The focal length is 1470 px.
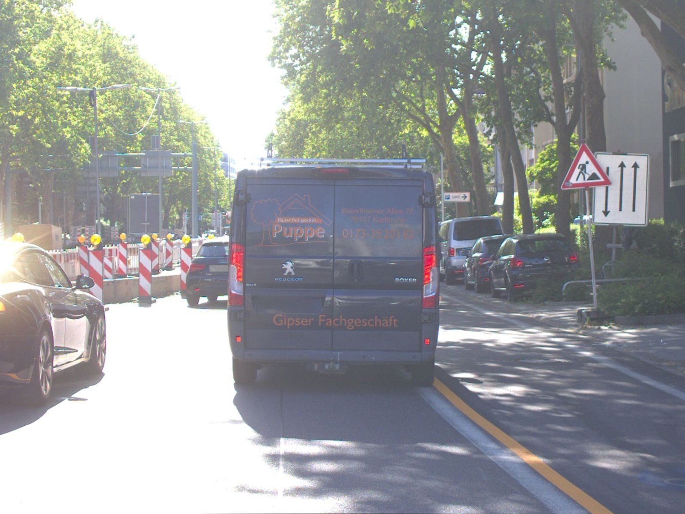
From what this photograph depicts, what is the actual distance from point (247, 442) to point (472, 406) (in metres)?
3.28

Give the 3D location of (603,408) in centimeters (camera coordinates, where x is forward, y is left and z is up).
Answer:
(1346, -239, -137)

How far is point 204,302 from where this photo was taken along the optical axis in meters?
30.7

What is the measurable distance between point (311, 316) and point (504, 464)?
381cm

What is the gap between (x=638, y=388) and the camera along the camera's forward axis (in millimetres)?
15120

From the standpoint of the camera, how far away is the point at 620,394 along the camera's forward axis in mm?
14461

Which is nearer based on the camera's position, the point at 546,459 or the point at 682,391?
the point at 546,459

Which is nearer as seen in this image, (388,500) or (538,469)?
(388,500)

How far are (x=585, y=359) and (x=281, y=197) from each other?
254 inches

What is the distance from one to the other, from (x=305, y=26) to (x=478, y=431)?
184 ft

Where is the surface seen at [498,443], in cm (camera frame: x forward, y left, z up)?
(1097, -116, -138)

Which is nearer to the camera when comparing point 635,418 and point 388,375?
point 635,418

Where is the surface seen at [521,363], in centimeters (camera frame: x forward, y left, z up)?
(1782, -217, -128)

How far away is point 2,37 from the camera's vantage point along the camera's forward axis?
61059 mm

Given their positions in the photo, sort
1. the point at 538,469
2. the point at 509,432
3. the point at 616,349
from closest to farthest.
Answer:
the point at 538,469
the point at 509,432
the point at 616,349

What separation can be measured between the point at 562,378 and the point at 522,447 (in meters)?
5.41

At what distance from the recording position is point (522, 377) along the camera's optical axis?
53.0ft

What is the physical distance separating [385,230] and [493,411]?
193cm

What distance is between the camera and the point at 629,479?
9.55 metres

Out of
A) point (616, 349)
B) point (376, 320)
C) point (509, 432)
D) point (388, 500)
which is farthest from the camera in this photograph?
point (616, 349)

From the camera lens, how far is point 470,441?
433 inches

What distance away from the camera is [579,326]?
24.2 meters

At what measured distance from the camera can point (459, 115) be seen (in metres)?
68.0
